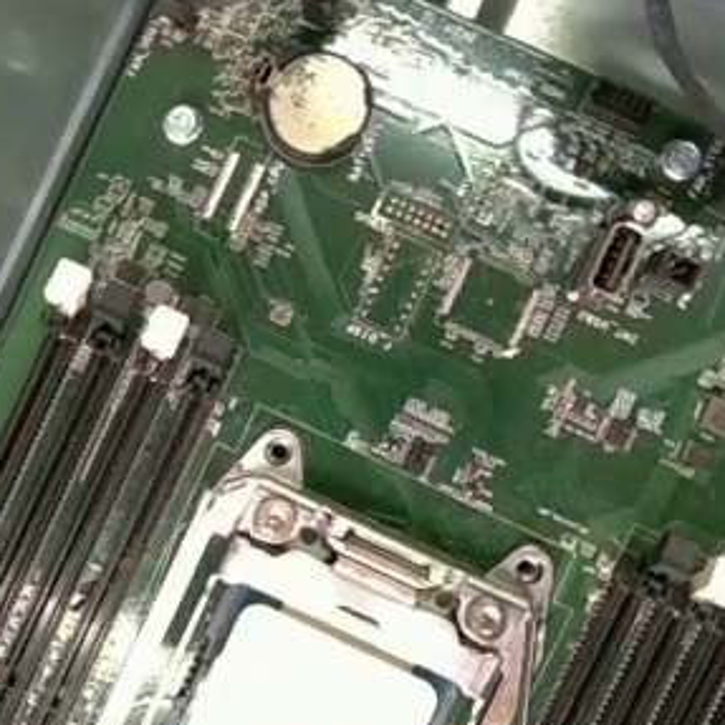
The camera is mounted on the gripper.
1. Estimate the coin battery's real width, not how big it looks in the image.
roughly 21 millimeters
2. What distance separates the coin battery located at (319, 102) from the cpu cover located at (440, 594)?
Straight line: 101 millimeters.
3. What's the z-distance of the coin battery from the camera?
Somewhere near 199 millimeters.
